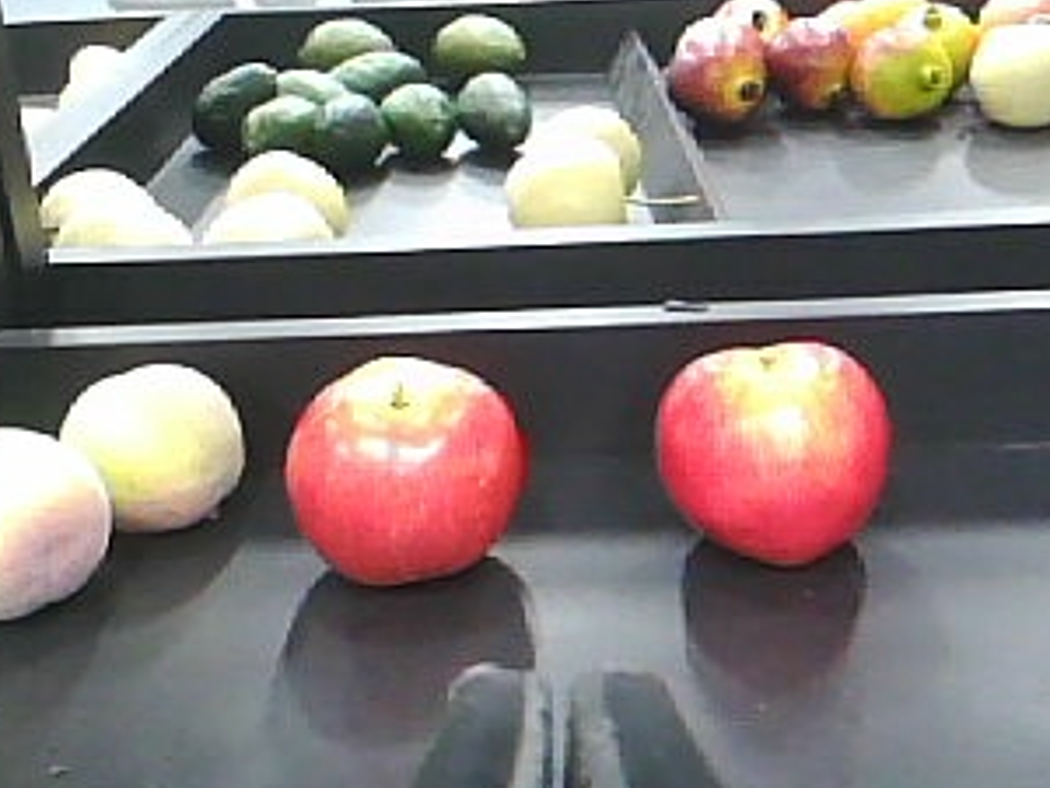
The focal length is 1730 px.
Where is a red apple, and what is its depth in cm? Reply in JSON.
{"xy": [768, 429], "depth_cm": 68.7}
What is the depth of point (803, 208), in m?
1.17
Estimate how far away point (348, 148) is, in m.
1.28
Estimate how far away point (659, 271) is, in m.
0.91
